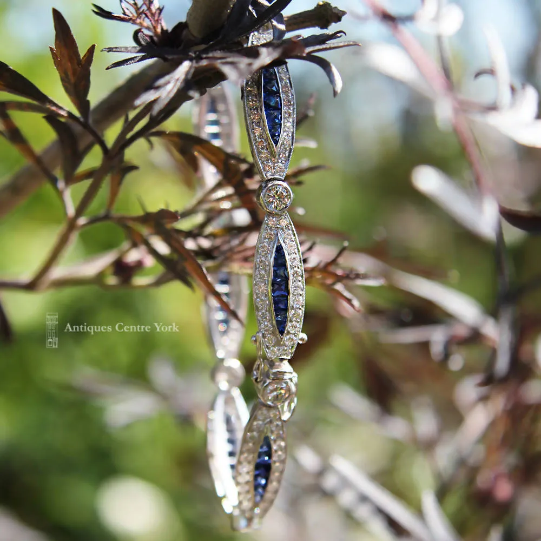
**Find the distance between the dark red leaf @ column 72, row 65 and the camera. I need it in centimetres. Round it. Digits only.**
11

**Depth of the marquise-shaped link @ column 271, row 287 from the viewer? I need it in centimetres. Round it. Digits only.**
11

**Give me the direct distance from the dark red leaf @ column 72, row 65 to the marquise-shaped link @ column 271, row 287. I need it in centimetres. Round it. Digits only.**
4

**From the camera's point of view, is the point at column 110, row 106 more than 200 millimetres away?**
No.

